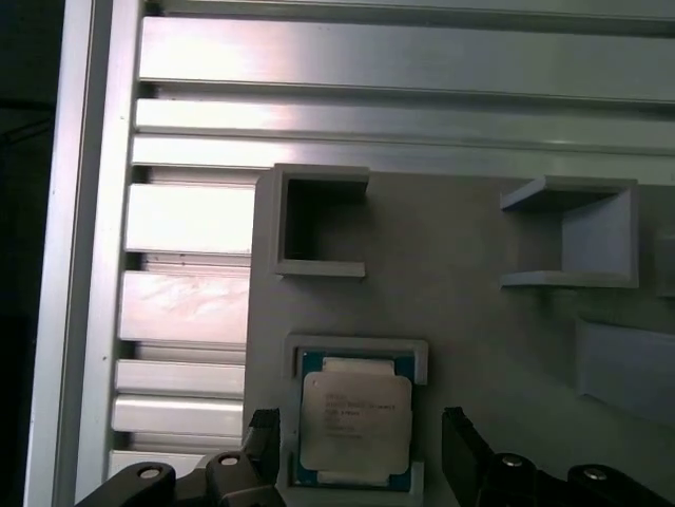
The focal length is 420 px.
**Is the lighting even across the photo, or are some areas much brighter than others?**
Uneven, with bright glare on the metal at left

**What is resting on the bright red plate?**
The plate is grey, not red

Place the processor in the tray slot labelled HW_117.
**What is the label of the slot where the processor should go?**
HW_117

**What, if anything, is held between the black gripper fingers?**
Nothing; the fingers are apart

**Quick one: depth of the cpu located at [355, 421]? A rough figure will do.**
Its depth is about 0.16m.

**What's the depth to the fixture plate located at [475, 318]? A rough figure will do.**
About 0.18m from the camera.

